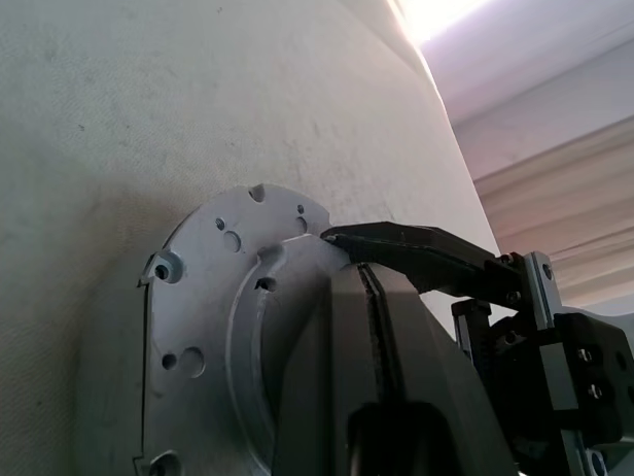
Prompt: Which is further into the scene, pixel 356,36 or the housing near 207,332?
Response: pixel 356,36

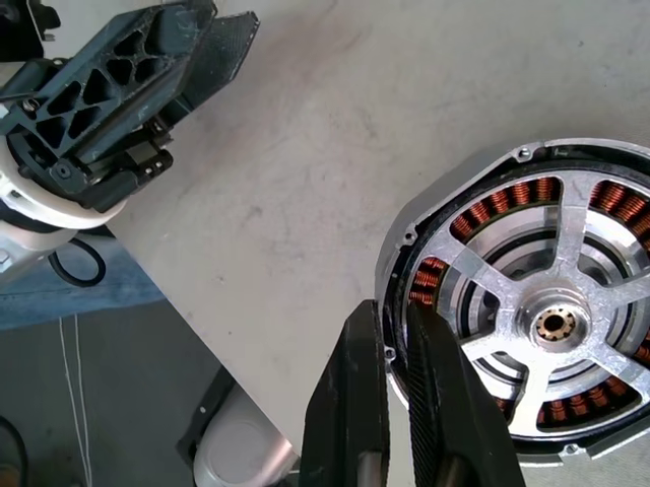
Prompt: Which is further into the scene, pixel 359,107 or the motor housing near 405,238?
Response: pixel 359,107

